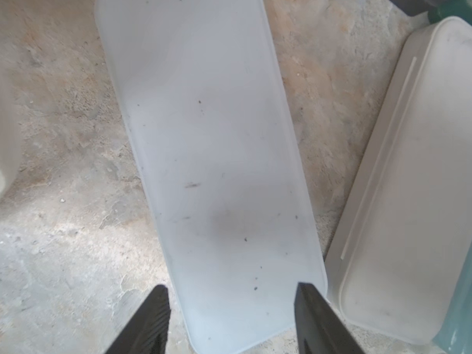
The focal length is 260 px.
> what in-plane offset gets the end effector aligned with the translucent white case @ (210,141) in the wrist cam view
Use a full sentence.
The end effector points straight at the translucent white case @ (210,141) after shifting 0.015m to the left and 0.019m up.
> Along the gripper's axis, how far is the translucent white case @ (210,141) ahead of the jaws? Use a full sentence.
Along where the gripper points, the separation between its tips and the translucent white case @ (210,141) is 0.078m.
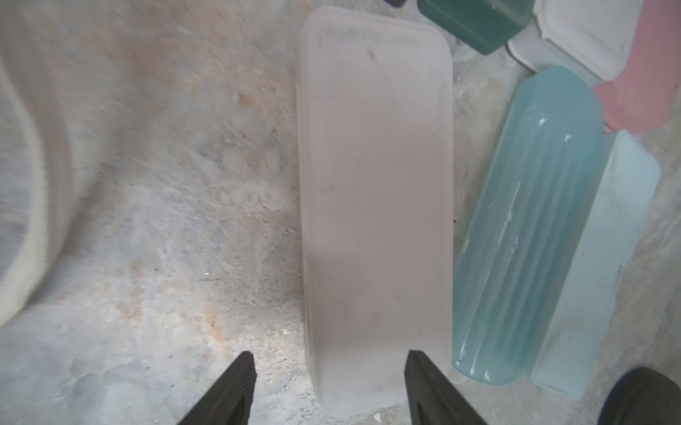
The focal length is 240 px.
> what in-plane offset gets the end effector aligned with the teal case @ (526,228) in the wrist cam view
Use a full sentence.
The end effector points straight at the teal case @ (526,228) after shifting 0.144m to the right and 0.006m up.
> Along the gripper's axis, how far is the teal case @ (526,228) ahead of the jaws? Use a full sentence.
Along where the gripper points, the separation between its tips and the teal case @ (526,228) is 0.095m.
